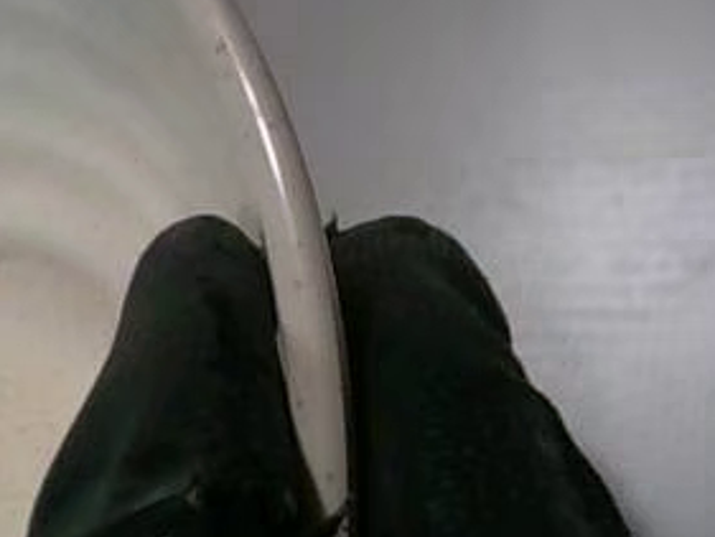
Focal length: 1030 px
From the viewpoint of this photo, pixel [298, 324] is 7cm away.
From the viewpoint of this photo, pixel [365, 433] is 7cm away.
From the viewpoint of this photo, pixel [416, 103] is 16cm away.
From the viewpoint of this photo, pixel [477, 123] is 15cm away.
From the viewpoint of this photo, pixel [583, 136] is 15cm away.
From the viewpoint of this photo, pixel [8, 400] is 14cm away.
